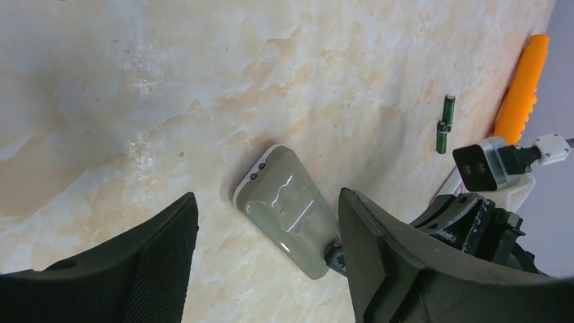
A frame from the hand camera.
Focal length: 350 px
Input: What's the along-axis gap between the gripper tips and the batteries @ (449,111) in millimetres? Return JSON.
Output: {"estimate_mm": 214}
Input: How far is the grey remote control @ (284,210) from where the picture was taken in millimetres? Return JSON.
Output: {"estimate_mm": 224}
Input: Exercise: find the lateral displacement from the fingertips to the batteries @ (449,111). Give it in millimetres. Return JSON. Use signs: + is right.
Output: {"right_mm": 201}
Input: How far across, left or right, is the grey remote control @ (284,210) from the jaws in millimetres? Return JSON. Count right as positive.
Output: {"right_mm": 7}
